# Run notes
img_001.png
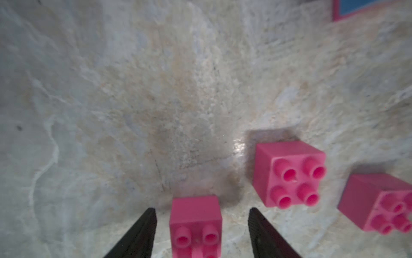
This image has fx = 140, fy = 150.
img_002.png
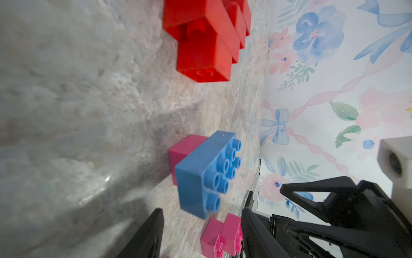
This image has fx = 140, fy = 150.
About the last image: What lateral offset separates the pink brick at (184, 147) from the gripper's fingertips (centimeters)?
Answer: Left 1.3cm.
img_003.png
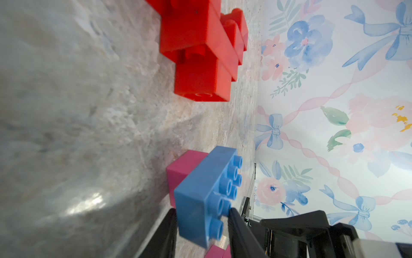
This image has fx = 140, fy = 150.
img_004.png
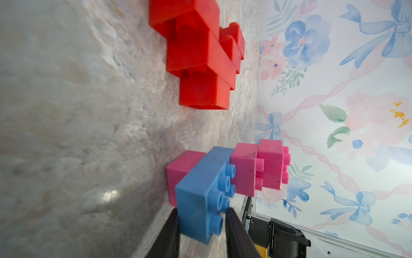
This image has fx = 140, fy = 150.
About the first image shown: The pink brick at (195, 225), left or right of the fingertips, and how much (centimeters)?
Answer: Left 0.4cm.
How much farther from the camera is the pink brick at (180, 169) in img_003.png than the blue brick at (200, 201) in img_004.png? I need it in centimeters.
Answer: 2.2cm.
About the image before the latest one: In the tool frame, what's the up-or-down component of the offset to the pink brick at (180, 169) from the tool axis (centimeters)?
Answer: Up 2.4cm.
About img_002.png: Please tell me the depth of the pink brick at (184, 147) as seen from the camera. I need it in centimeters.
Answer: 10.3cm.
